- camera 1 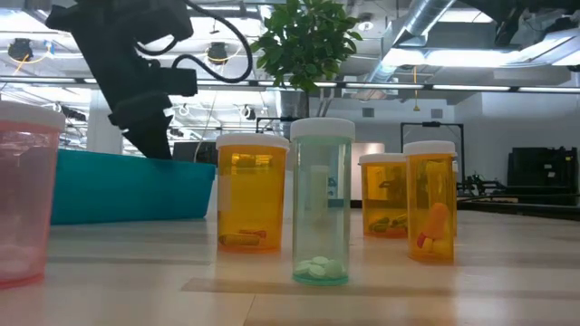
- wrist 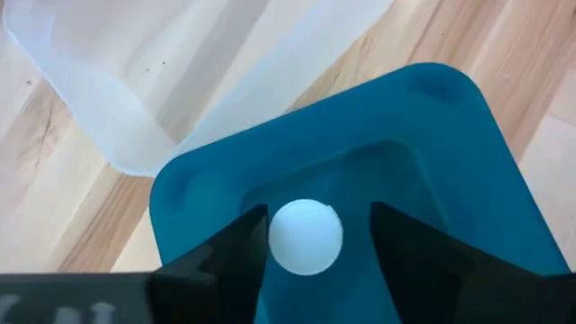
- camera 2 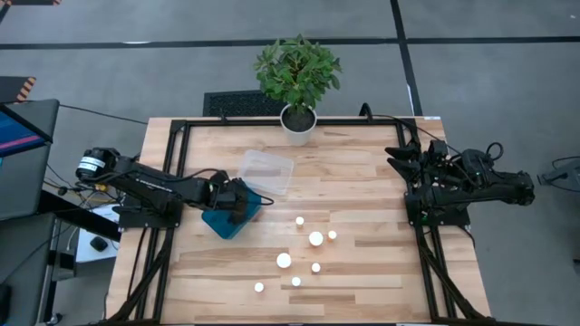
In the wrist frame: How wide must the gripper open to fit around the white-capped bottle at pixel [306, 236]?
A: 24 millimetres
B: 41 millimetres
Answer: A
